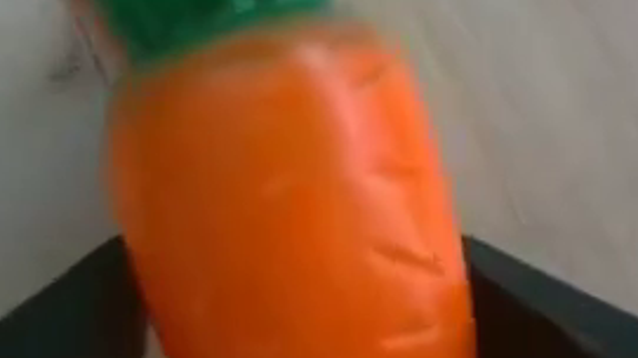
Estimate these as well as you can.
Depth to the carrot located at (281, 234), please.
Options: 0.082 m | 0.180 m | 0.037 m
0.082 m
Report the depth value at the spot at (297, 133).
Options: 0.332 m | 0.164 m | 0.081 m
0.081 m
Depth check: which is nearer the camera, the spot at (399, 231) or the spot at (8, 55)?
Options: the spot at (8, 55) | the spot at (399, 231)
the spot at (399, 231)
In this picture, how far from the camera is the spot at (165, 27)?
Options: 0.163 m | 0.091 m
0.091 m
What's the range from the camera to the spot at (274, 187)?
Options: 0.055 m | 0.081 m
0.081 m
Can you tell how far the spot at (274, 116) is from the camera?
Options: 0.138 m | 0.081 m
0.081 m
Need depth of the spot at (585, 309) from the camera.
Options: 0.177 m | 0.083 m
0.083 m
